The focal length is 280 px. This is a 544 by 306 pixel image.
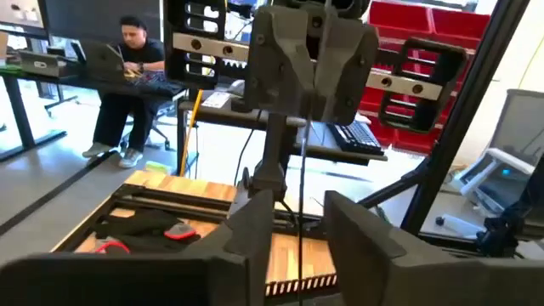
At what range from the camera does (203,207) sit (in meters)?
0.723

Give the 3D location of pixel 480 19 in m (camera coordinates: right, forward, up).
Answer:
(1.670, 2.207, 1.100)

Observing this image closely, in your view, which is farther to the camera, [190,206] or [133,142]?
[133,142]

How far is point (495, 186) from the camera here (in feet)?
5.043

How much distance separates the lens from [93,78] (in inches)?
80.38

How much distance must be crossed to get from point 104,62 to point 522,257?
2.780 meters

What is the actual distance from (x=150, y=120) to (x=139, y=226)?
88.09 inches

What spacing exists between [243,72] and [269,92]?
3.3 cm

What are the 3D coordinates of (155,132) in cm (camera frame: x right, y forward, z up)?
(-129.3, 299.1, 25.7)

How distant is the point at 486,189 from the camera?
1.571 meters

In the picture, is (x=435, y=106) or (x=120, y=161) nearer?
(x=435, y=106)

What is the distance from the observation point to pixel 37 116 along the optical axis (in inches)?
126.07

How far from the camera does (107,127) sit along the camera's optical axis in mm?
2588

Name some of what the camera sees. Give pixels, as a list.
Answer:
- thin black ziptie strip [299,195]

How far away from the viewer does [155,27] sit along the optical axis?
2959 millimetres

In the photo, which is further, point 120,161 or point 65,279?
point 120,161

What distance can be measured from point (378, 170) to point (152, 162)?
2153 millimetres

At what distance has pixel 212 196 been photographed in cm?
76.5
